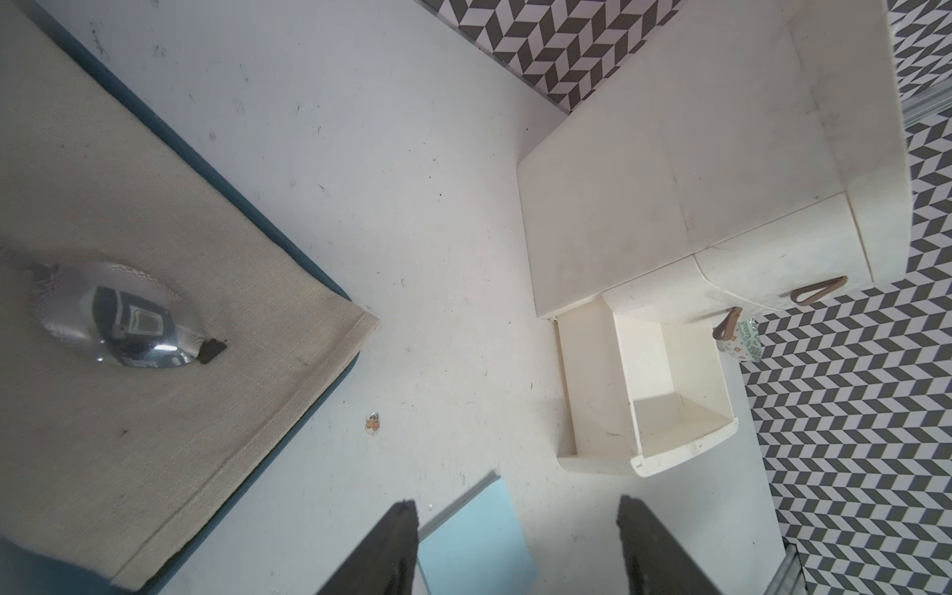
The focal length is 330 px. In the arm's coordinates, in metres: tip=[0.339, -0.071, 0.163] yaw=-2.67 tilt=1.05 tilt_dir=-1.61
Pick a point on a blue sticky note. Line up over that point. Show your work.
Blue sticky note: at (474, 559)
Going straight down, the gripper lands at: (348, 487)
Gap right in the image: about 0.095 m
Gap up in the image: about -0.046 m
Image right, in the arm's axes = (cos(yaw), sin(yaw)) = (cos(-2.67), sin(-2.67)) = (-0.891, -0.454)
Image up, in the arm's axes = (-sin(yaw), cos(yaw)) = (0.454, -0.891)
Move = gap right * image right + gap up * image up = 0.095 * (-0.891, -0.454) + (-0.046) * (0.454, -0.891) = (-0.106, -0.002) m
Goal = tip + move = (0.339, -0.071) + (-0.106, -0.002) = (0.233, -0.073) m
Length of the move = sqrt((-0.106)^2 + (-0.002)^2) = 0.106 m
Lined up to begin with (within 0.02 m)? 0.106 >= 0.02, so no
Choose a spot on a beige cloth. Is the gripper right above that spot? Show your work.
Beige cloth: at (130, 449)
Going straight down, the gripper lands at: (348, 487)
Gap right in the image: about -0.095 m
Gap up in the image: about 0.018 m
Image right, in the arm's axes = (cos(yaw), sin(yaw)) = (cos(-2.67), sin(-2.67)) = (-0.891, -0.454)
Image up, in the arm's axes = (-sin(yaw), cos(yaw)) = (0.454, -0.891)
Move = gap right * image right + gap up * image up = -0.095 * (-0.891, -0.454) + 0.018 * (0.454, -0.891) = (0.093, 0.027) m
Goal = tip + move = (0.339, -0.071) + (0.093, 0.027) = (0.432, -0.044) m
Length of the move = sqrt(0.093^2 + 0.027^2) = 0.097 m
Lined up (within 0.02 m)? 0.097 >= 0.02, so no
